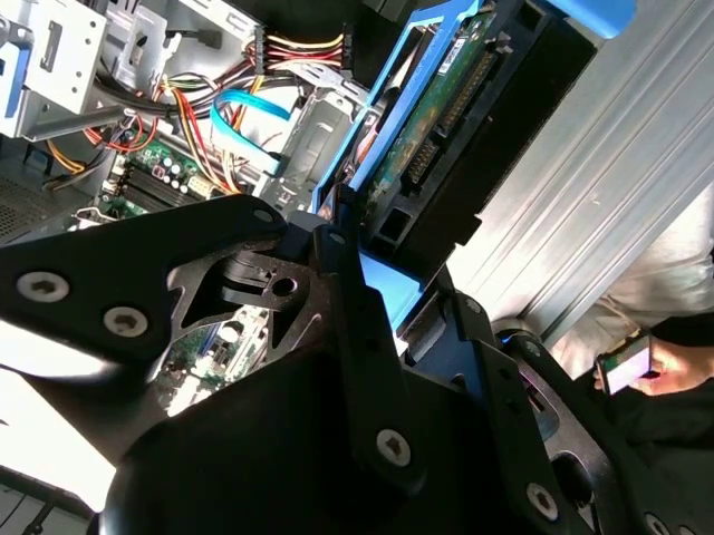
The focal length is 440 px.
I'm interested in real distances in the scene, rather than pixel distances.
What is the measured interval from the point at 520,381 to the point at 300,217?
71 mm

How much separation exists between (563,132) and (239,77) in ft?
0.98

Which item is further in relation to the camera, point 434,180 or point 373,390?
point 434,180

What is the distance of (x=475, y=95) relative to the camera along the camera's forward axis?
11.3 centimetres

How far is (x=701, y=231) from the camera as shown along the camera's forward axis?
0.64 m

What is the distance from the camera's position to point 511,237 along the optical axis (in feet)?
1.52

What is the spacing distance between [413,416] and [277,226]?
5.7 cm

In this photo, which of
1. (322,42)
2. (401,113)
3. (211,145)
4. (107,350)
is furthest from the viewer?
(211,145)

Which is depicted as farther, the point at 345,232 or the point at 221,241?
the point at 345,232

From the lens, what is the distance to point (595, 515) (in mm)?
88

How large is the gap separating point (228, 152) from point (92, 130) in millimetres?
141

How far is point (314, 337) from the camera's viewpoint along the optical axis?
9.3cm

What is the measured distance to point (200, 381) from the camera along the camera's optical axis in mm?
542

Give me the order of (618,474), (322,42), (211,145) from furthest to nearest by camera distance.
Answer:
1. (211,145)
2. (322,42)
3. (618,474)

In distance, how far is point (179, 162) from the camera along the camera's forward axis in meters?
0.43

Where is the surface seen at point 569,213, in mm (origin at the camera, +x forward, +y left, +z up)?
(451, -220, 54)

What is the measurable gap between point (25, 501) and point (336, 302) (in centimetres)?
185.4

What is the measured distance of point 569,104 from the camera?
408 mm

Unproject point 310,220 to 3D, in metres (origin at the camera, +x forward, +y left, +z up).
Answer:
(0.127, 0.013, 0.013)

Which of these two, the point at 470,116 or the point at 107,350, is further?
the point at 470,116

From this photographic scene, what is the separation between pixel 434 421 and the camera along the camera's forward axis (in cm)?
8.2

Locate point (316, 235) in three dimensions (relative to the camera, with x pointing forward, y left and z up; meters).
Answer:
(0.116, 0.010, 0.008)

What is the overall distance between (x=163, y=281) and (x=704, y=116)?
506 mm
